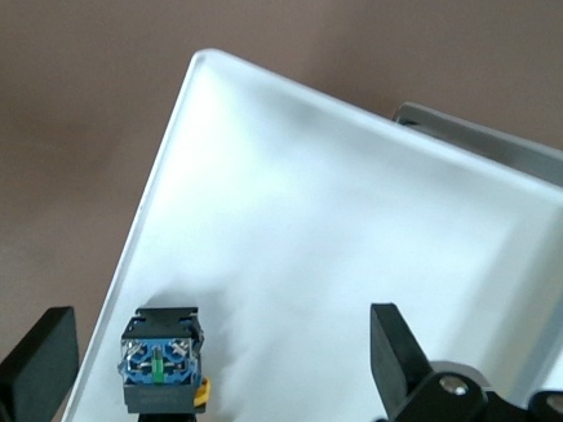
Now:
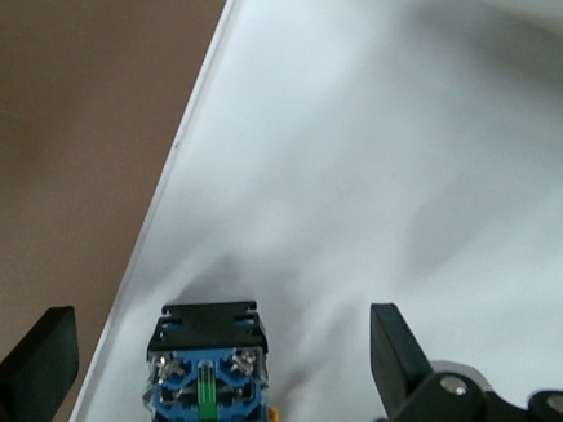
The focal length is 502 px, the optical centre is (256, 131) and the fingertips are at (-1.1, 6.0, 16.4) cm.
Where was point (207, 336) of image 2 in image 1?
[159, 330]
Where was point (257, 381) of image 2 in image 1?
[188, 359]
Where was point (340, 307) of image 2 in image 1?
[255, 313]
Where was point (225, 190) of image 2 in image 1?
[177, 234]
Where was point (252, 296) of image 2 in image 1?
[196, 303]
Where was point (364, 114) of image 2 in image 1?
[269, 187]
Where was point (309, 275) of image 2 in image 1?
[233, 291]
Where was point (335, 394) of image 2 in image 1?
[254, 372]
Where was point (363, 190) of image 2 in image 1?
[269, 236]
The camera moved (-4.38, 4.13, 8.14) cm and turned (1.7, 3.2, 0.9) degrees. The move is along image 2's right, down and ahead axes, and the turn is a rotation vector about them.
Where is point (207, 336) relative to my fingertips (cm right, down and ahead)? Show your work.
In image 1: (159, 330)
Lens distortion: small
With the camera's turn undone = (159, 330) rotated by (-1.7, -3.2, -0.9) degrees = (132, 352)
Parallax in x = 132 - 207 = -75 px
Pixels from centre = 132 - 256 = -124 px
Depth = (focal length * move right - pixels from centre * move ahead) / parallax = (502 * (-4.38) - (-124) * 8.14) / (-75) = (-2198.76 - (-1009.36)) / (-75) = -1189.4 / (-75) = 15.9 cm
Right of the camera = (x - centre x) * depth / focal length = (207 - 256) * 15.9 / 502 = -1.6 cm
Down from the camera = (y - centre y) * depth / focal length = (336 - 131) * 15.9 / 502 = 6.5 cm
From the fingertips = (right, down, depth) - fingertips = (-1.6, 6.5, 15.9) - (-1.1, 6.0, 16.4) = (-0.5, 0.5, -0.5) cm
Between the fingers? yes
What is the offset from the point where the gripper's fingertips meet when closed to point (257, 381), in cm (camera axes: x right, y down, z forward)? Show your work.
In image 1: (188, 359)
Lens distortion: small
With the camera's turn undone = (188, 359) rotated by (-1.7, -3.2, -0.9) degrees = (162, 381)
Parallax in x = 162 - 257 = -95 px
Pixels from centre = 162 - 256 = -94 px
Depth = (focal length * move right - pixels from centre * move ahead) / parallax = (502 * (-4.38) - (-94) * 8.14) / (-95) = (-2198.76 - (-765.16)) / (-95) = -1433.6 / (-95) = 15.1 cm
Right of the camera = (x - centre x) * depth / focal length = (257 - 256) * 15.1 / 502 = 0.0 cm
Down from the camera = (y - centre y) * depth / focal length = (381 - 131) * 15.1 / 502 = 7.5 cm
From the fingertips = (right, down, depth) - fingertips = (0.0, 7.5, 15.1) - (-1.1, 6.0, 16.4) = (1.1, 1.5, -1.3) cm
Between the fingers? maybe
